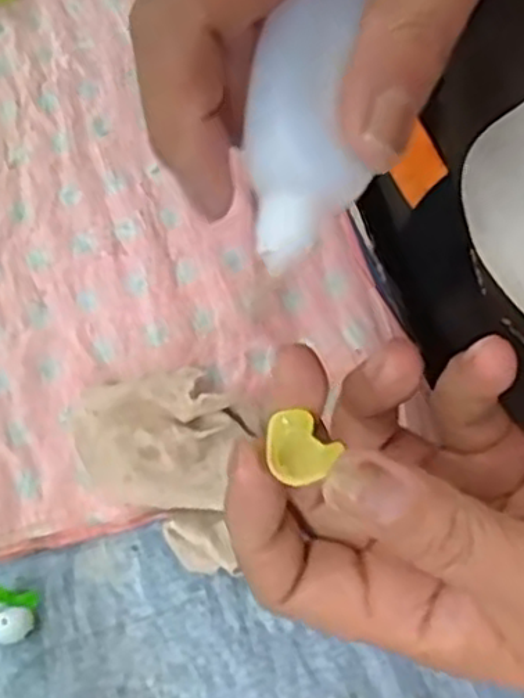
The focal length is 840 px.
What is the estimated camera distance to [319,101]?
215 millimetres

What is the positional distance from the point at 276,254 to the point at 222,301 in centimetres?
10.9

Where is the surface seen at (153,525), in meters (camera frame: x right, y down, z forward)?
(-0.038, 0.061, 0.298)

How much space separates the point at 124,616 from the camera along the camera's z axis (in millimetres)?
288

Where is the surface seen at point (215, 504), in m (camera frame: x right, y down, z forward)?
(-0.016, 0.050, 0.279)

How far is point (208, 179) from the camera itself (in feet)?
0.686

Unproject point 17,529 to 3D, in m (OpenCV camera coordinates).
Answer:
(-0.084, 0.062, 0.291)

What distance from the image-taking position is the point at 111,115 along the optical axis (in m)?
0.335

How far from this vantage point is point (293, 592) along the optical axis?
0.250 metres

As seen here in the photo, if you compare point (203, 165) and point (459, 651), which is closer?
point (203, 165)

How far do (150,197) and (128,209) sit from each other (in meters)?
0.010

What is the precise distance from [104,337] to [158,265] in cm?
3.5

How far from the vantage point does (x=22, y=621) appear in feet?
0.901

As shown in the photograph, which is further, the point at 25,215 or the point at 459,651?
the point at 25,215

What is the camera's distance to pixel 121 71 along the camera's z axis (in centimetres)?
34.0

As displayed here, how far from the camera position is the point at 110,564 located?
0.292 m

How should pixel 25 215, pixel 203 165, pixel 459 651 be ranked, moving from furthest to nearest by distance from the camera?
pixel 25 215 → pixel 459 651 → pixel 203 165

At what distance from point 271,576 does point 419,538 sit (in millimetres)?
48

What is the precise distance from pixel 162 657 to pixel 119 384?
0.090 meters

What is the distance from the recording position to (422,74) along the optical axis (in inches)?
8.19

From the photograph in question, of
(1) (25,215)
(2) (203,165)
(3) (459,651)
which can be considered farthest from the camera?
(1) (25,215)
